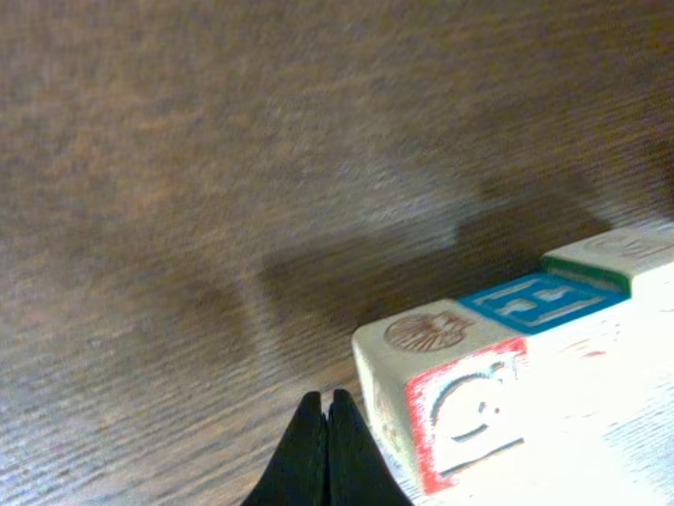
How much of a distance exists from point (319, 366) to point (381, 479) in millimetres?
58

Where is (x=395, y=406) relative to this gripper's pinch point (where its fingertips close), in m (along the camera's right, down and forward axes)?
(0.015, -0.001, 0.004)

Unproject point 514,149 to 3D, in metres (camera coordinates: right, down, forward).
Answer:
(0.049, -0.028, 0.125)

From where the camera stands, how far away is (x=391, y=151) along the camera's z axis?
0.375 feet

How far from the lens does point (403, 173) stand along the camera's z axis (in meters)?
0.116

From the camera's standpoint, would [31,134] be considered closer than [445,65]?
Yes

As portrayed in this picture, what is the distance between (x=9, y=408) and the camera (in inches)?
3.79

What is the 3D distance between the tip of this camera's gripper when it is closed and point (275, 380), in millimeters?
23

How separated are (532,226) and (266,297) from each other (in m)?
0.078

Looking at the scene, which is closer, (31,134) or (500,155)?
(31,134)

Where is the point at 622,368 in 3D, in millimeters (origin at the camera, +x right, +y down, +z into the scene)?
(68, 27, 108)

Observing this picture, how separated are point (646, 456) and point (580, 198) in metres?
0.099

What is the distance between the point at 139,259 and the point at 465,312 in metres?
0.078

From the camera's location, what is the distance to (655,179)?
0.143 meters

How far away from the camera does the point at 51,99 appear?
9.0 cm

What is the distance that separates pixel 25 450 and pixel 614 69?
0.592 feet

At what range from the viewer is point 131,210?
98mm

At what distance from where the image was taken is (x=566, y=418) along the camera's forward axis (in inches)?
4.12

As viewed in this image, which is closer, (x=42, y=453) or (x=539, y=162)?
(x=42, y=453)

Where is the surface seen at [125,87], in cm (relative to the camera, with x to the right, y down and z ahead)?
(-4.4, -3.4, 9.4)

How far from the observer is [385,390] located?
0.330 ft

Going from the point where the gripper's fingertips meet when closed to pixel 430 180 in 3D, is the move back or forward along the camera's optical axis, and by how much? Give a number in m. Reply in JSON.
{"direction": "forward", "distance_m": 0.024}

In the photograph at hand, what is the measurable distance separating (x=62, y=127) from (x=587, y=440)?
0.175m

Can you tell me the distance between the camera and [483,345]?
98 millimetres

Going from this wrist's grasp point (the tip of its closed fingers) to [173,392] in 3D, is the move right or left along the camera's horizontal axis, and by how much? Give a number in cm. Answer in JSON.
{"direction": "left", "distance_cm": 3.6}
